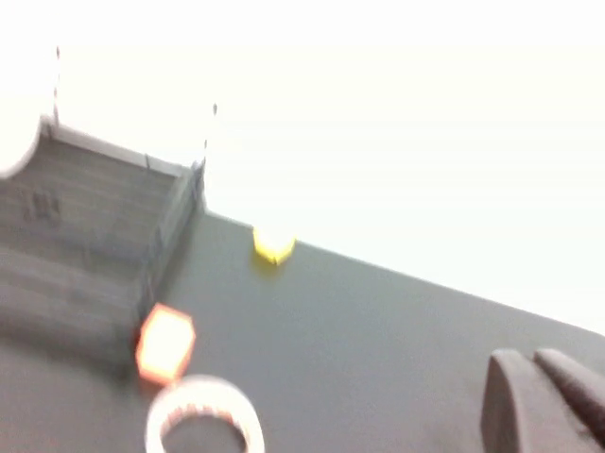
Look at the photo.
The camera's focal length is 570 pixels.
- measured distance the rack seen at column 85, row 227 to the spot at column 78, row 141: 6 inches
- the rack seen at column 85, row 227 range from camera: 25 inches
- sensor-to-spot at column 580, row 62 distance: 24 inches
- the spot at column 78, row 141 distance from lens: 29 inches
